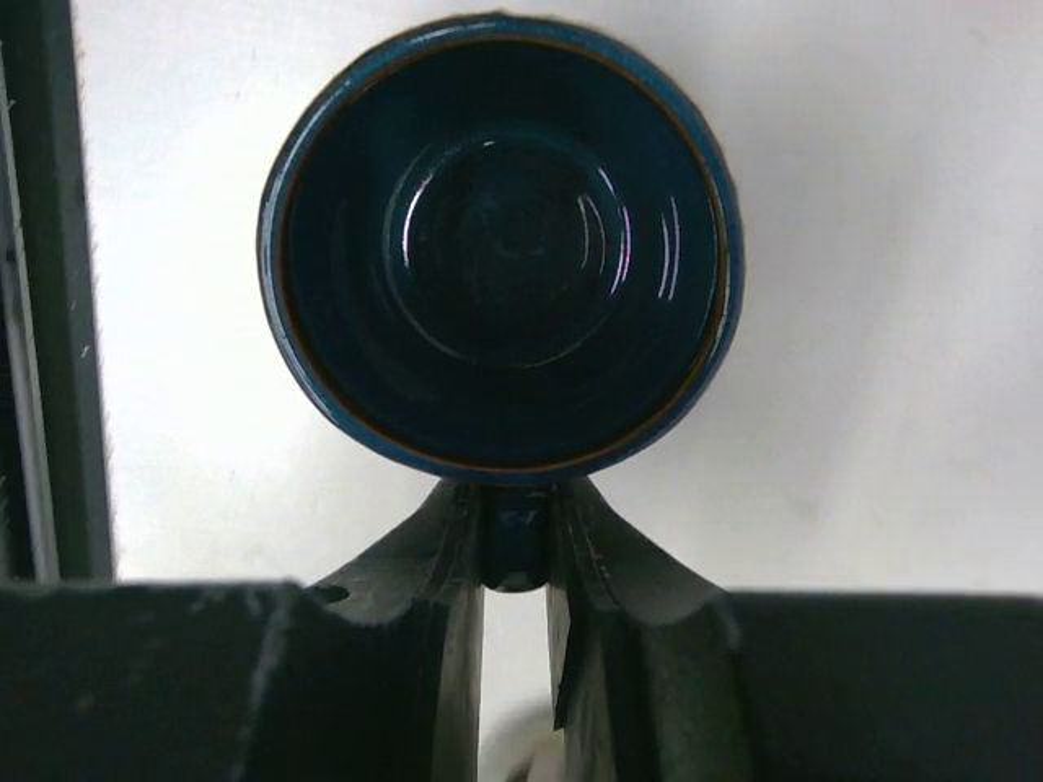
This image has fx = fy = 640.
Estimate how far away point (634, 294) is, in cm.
12.3
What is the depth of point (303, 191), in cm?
9.9
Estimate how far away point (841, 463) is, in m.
0.200
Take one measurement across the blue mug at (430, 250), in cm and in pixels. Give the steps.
Physical size ≈ 7.5 cm
Edge pixels: (258, 250), (740, 250)
Size in pixels = 740 − 258 = 482 px
